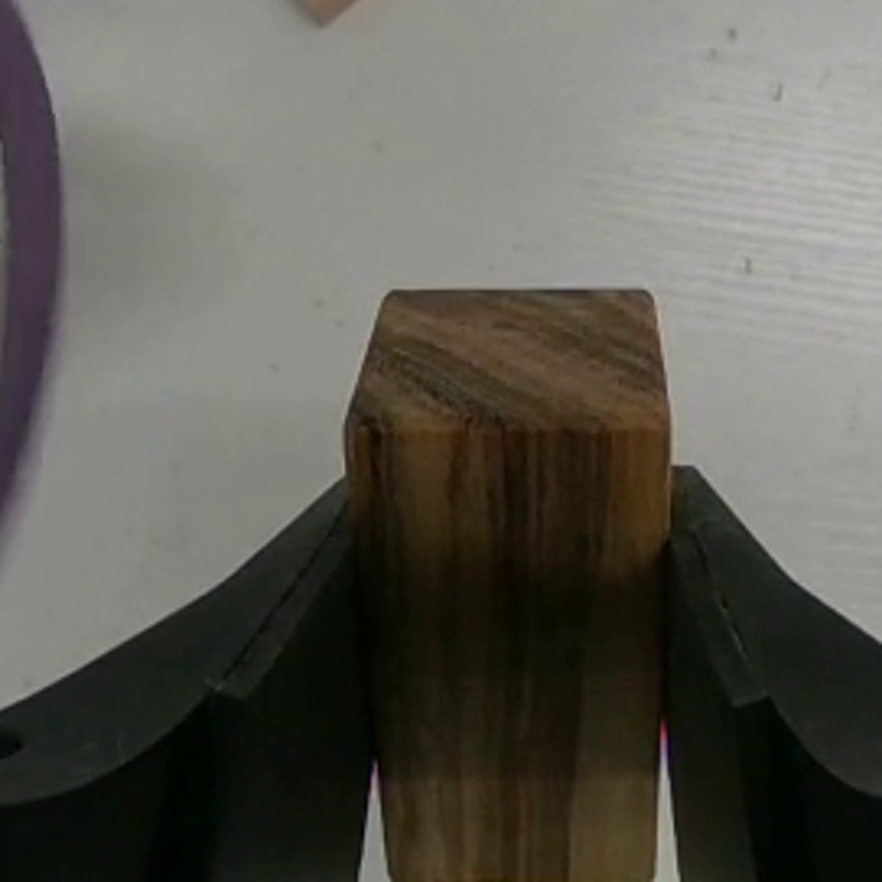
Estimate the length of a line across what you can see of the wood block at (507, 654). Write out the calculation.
True span ≈ 6.5 cm
Edge pixels: (507, 294), (507, 880)
Span in the image = 880 - 294 = 586 px
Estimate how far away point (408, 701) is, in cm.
13.0
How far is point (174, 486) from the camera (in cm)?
33.4
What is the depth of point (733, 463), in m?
0.322
